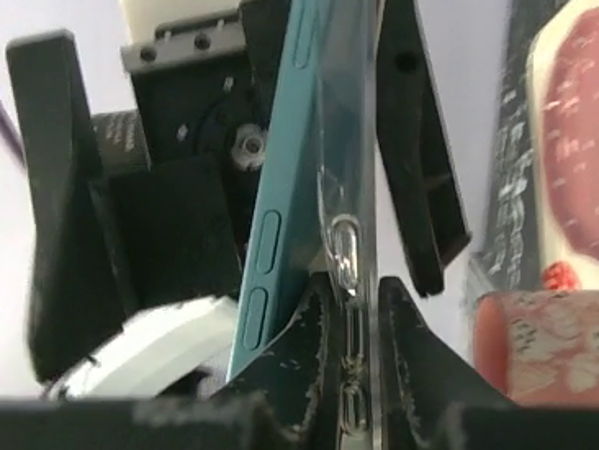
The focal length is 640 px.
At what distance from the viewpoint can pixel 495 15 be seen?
75.1cm

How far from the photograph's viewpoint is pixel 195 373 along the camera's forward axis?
0.463 metres

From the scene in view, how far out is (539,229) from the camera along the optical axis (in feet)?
2.094

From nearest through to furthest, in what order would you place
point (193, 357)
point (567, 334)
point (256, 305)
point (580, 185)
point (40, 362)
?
point (256, 305) → point (40, 362) → point (567, 334) → point (193, 357) → point (580, 185)

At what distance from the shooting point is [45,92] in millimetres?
212

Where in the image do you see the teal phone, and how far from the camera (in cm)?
[295, 126], 11.8 cm

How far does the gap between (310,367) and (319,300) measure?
1.24 inches

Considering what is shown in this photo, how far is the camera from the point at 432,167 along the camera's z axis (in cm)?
21.3

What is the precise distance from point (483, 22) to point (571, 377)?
50.0 centimetres

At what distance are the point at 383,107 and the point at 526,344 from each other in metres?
0.270

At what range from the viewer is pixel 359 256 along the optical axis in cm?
12.1

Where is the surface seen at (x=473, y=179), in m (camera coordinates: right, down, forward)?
(0.232, -0.061, 0.833)

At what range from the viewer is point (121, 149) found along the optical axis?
295 millimetres

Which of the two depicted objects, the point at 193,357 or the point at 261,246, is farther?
the point at 193,357

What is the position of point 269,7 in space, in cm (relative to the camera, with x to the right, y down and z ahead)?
(-1.0, -7.5, 22.1)

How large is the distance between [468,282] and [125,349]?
0.579 m

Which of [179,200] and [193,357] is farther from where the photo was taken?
[193,357]

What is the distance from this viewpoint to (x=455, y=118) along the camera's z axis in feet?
2.643
